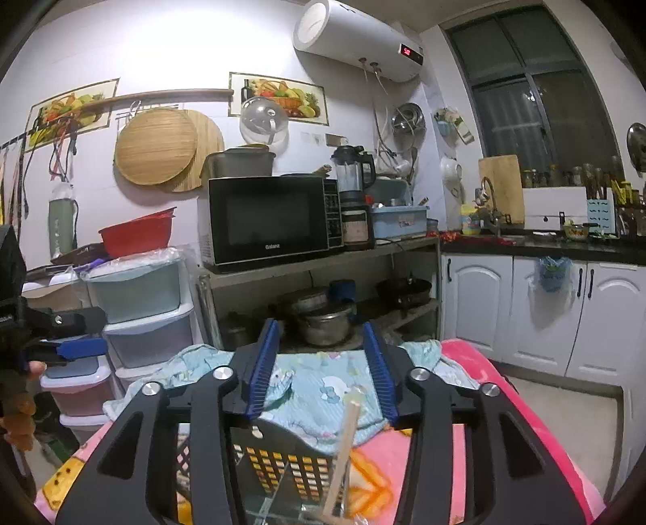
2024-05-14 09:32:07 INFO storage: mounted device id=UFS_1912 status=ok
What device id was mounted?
The mounted device id was UFS_1912.
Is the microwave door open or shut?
It's shut
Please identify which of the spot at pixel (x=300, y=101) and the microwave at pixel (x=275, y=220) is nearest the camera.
The microwave at pixel (x=275, y=220).
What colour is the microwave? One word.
Black
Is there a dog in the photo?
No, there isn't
